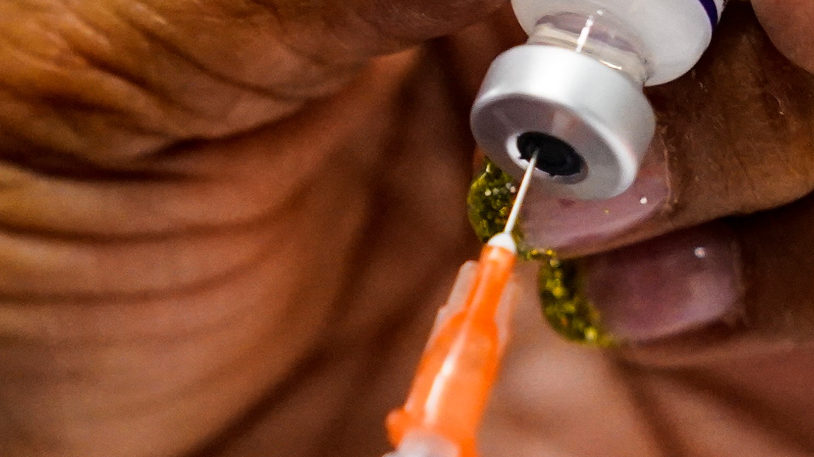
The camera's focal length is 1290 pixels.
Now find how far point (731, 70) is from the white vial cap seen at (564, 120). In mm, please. about 25 mm
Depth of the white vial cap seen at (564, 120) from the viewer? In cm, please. about 9.3 cm
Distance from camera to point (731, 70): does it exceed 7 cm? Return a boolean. true
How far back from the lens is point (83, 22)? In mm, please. about 111 mm
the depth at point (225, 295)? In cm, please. about 13.0 cm
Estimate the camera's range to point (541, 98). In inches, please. about 3.6 in
